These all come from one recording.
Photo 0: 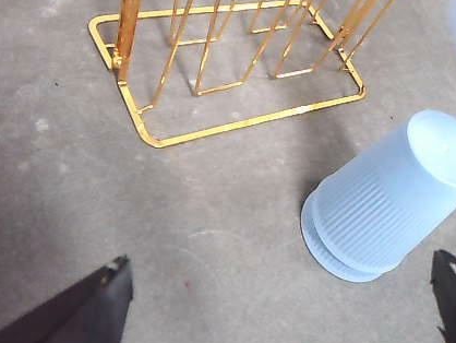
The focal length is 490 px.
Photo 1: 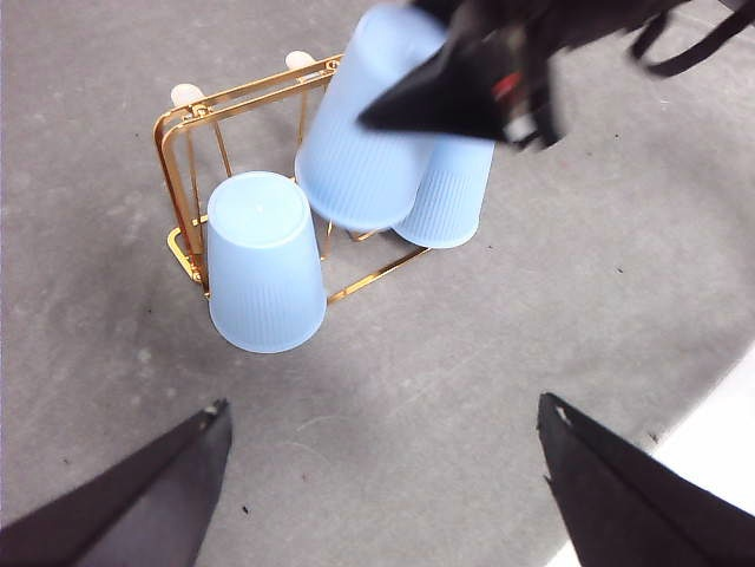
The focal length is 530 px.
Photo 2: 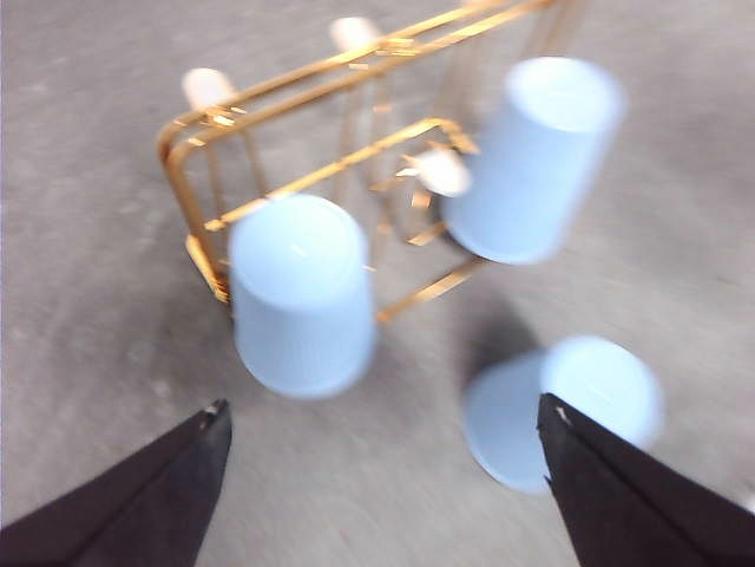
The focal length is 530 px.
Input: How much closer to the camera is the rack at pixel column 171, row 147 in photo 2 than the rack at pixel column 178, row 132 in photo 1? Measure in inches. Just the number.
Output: 3.0
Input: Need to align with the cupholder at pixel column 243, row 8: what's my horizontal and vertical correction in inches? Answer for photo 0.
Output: left by 1.6, then up by 1.2
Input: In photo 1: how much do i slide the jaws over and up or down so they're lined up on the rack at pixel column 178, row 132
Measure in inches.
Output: left by 4.6, then up by 1.8
